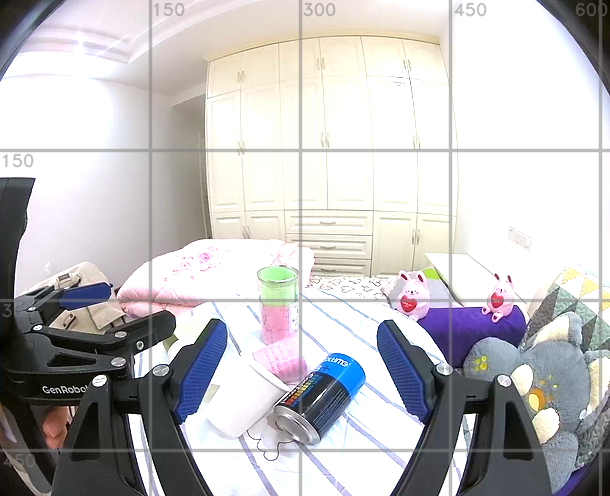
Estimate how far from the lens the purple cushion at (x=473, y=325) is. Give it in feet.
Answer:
2.0
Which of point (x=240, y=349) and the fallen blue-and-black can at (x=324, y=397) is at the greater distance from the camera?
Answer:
point (x=240, y=349)
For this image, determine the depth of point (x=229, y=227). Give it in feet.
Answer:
7.6
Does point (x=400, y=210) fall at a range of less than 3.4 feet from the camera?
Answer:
No.
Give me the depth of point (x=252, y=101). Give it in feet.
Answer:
6.0
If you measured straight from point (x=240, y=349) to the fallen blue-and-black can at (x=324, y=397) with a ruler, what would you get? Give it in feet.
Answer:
0.7
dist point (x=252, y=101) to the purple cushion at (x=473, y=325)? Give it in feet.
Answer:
7.8
